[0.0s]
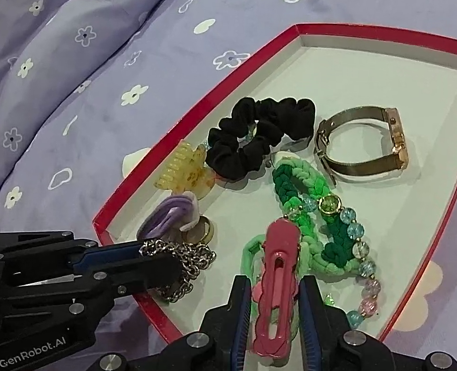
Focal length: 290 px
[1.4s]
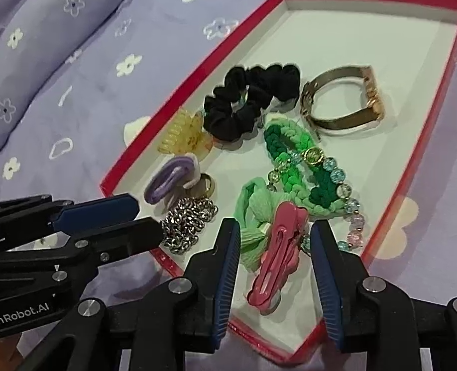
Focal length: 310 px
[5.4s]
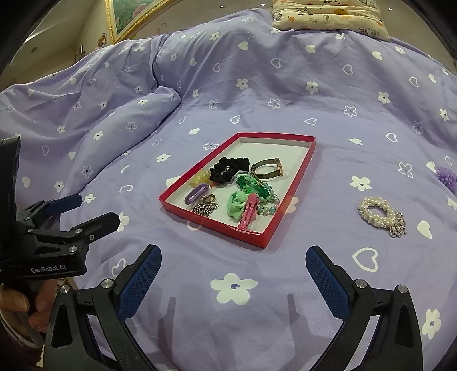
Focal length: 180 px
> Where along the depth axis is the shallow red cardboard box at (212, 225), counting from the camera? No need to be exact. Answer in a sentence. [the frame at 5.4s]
The camera is separated from the shallow red cardboard box at (212, 225) by 232 mm.
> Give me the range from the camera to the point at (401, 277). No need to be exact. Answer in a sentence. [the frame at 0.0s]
The point at (401, 277) lies at roughly 113 mm from the camera.
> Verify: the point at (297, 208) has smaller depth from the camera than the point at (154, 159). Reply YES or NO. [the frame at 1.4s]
YES
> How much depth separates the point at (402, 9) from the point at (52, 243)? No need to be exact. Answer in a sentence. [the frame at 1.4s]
The additional distance from the camera to the point at (52, 243), beyond the point at (402, 9), is 41 mm.
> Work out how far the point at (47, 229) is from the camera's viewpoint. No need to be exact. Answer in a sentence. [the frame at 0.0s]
The photo places the point at (47, 229) at a depth of 261 mm.
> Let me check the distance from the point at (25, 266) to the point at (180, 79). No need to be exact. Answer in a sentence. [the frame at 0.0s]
The point at (25, 266) and the point at (180, 79) are 267 mm apart.
